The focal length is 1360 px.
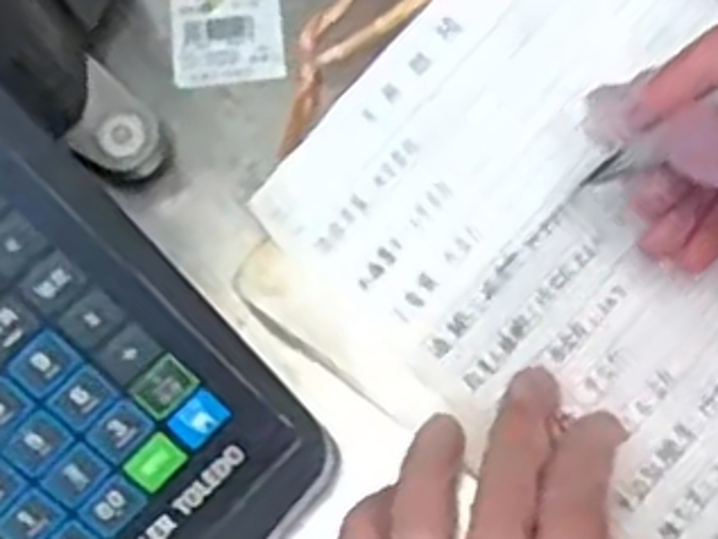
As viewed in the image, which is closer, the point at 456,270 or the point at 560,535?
the point at 560,535

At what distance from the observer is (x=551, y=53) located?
17.89 inches

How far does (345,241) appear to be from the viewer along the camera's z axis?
437 millimetres

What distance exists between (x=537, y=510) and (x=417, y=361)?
65 mm

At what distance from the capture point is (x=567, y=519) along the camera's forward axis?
15.53 inches

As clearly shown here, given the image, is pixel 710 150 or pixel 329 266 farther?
pixel 329 266

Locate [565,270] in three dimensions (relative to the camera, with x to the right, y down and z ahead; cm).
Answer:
(6.8, 0.0, 44.6)

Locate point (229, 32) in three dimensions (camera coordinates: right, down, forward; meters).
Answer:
(-0.045, -0.084, 0.497)

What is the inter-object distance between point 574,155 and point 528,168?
16 mm

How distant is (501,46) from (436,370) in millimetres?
111

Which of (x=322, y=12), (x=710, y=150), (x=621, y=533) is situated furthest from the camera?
(x=322, y=12)

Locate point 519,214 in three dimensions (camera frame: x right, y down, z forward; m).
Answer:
(0.053, -0.018, 0.446)

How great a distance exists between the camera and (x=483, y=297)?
441 mm

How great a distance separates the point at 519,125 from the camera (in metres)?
0.45

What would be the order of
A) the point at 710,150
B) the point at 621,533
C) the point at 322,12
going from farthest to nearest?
the point at 322,12 → the point at 621,533 → the point at 710,150

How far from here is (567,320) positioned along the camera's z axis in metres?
0.44

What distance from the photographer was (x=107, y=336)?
38.5 cm

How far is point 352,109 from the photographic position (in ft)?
1.47

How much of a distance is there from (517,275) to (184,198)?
12.1 cm

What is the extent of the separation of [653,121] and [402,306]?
3.94 inches

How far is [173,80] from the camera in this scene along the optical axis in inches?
19.56
